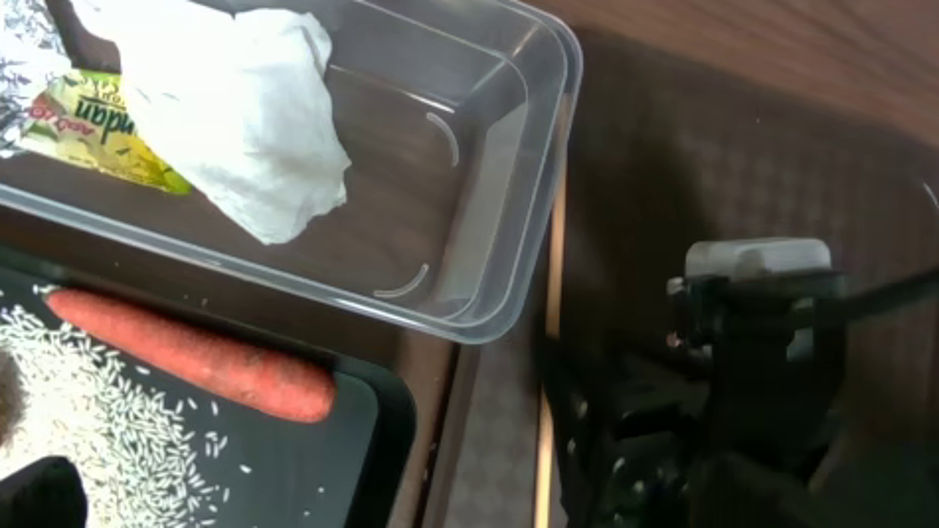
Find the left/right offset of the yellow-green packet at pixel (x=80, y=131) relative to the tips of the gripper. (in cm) Estimate: 14 centimetres left.
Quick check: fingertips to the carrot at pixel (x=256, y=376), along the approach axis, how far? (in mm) The carrot at pixel (x=256, y=376) is 161 millimetres ahead.
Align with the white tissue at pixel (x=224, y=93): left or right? left
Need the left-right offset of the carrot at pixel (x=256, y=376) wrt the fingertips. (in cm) 6 centimetres left or so.
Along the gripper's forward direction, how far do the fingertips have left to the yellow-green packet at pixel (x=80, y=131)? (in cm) 22 centimetres ahead.
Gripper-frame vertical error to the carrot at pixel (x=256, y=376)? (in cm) Move 10 centimetres down.
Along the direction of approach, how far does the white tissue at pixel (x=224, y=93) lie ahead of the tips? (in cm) Roughly 22 centimetres ahead of the tips.
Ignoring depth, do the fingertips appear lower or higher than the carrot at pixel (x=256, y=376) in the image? The fingertips are lower in the image.
